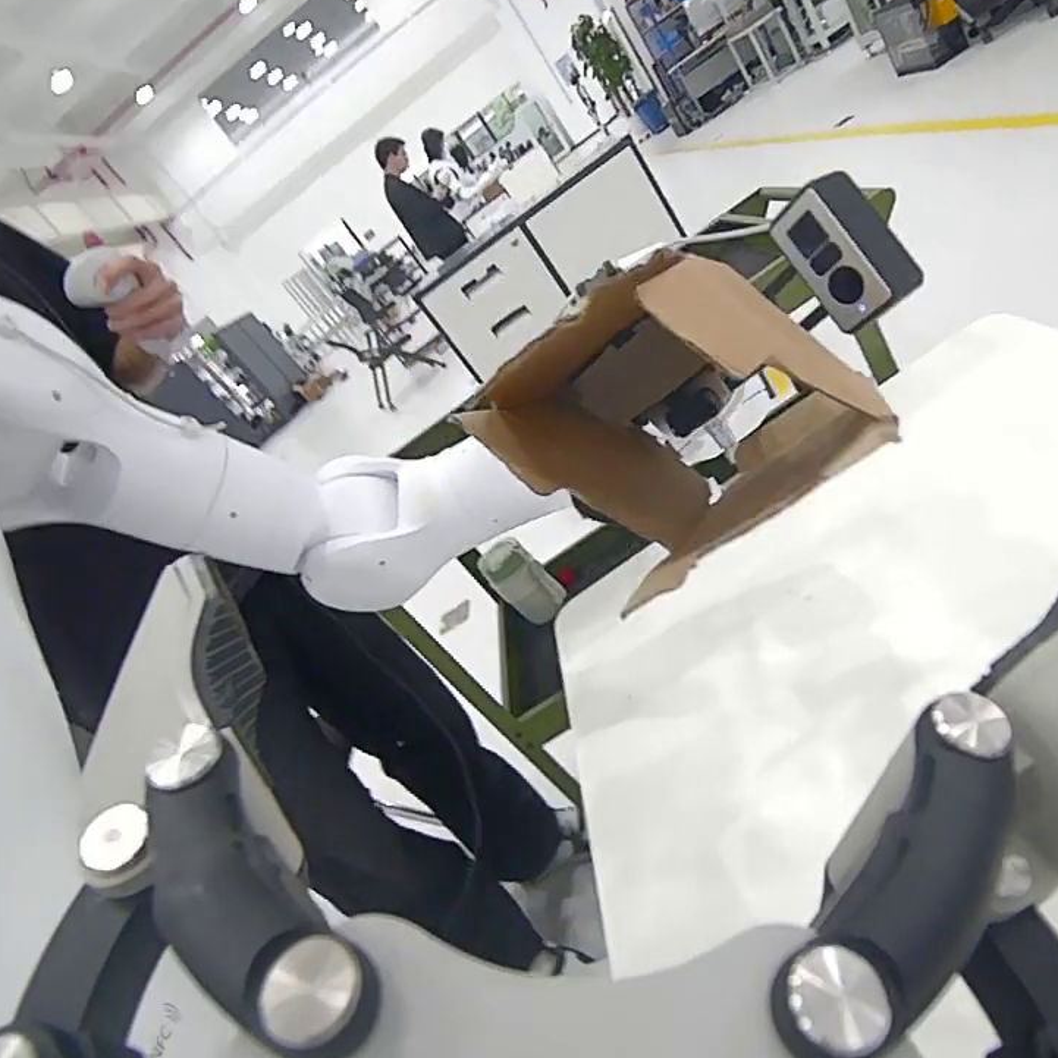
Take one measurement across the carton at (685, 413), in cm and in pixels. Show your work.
Actual span ≈ 8.5 cm
Endpoints: (585, 502), (791, 320)
Span in the image = √((791 − 585)² + (502 − 320)²) = 275 px
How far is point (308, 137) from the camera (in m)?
5.684
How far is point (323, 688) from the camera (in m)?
0.909
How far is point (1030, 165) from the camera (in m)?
2.407
